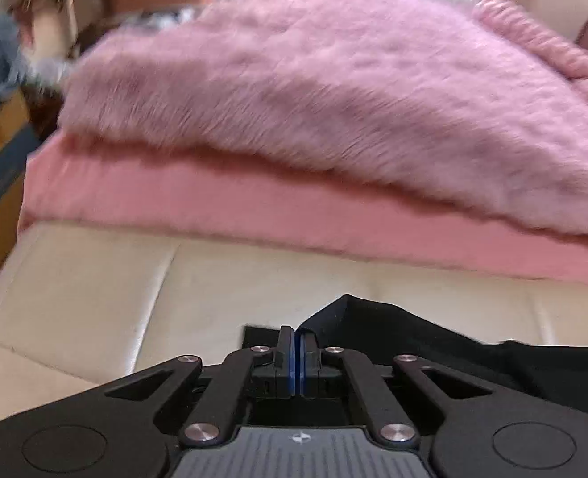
(1) Give me the range from the camera to the spot at (275, 174).
(1) 188 millimetres
(2) 606 millimetres
(3) 337 millimetres
Solution: 3
(2) Please tell me the depth of the spot at (312, 73) as seen from the camera.
(1) 549 millimetres
(2) 309 millimetres
Solution: 2
(3) Which lies at a shorter distance from the camera: the spot at (111, 38) or the spot at (507, 12)?
(1) the spot at (507, 12)
(2) the spot at (111, 38)
Solution: 2
(4) Checking: how far is the spot at (541, 211) from my camera right now?
(1) 135 millimetres
(2) 212 millimetres
(3) 333 millimetres
(4) 523 millimetres
Solution: 3
(5) How much distance separates the camera from the spot at (280, 106)?
(1) 302 millimetres
(2) 492 millimetres
Solution: 1
(6) how far the spot at (574, 283) from the spot at (312, 73)
(1) 296 millimetres
(2) 150 millimetres
(3) 211 millimetres
(4) 416 millimetres
Solution: 4
(7) I need the actual distance from the spot at (275, 174) to the spot at (541, 211), not the on-screen one.
(1) 108 millimetres
(2) 332 millimetres
(3) 228 millimetres
(4) 157 millimetres
Solution: 2
(8) From where this photo was taken, how far away is the spot at (574, 283)?
(1) 181 millimetres
(2) 317 millimetres
Solution: 2
